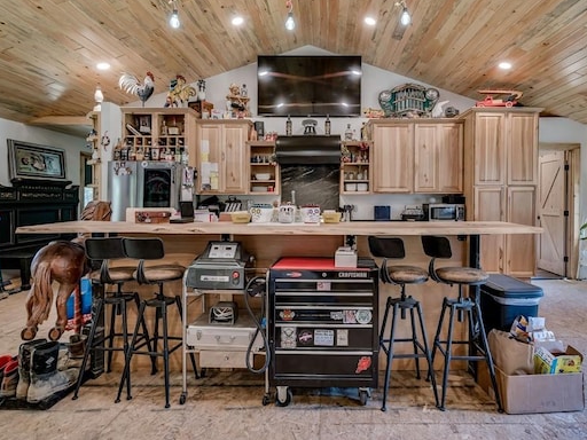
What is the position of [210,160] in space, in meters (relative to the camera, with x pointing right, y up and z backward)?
(-1.20, 0.87, -5.29)

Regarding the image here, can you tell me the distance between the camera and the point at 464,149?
4.83m

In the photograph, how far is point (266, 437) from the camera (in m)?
2.07

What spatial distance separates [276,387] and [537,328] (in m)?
1.76

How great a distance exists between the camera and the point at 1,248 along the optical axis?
5.57 meters

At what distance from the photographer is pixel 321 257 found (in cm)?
265

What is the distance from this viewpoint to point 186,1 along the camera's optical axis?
3741mm

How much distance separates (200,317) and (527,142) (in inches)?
178

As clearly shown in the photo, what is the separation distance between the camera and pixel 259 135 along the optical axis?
17.7ft

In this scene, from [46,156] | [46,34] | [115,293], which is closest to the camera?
[115,293]

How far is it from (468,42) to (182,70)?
12.7 feet

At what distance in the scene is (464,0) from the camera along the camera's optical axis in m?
3.23

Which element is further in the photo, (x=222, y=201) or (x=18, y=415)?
(x=222, y=201)

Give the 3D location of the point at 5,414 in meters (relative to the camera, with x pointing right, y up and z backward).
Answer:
(-1.79, -1.21, -2.41)

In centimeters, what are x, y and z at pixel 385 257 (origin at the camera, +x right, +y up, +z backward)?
(60, -24, -227)

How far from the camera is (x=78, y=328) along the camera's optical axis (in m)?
2.91

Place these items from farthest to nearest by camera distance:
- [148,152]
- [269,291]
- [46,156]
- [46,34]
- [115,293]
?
[46,156], [148,152], [46,34], [115,293], [269,291]

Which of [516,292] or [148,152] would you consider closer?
[516,292]

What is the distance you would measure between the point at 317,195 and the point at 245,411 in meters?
3.49

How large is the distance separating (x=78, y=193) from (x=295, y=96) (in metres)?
4.82

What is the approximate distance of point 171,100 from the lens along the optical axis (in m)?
5.08

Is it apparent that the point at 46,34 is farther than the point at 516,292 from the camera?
Yes

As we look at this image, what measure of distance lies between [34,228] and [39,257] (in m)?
0.37
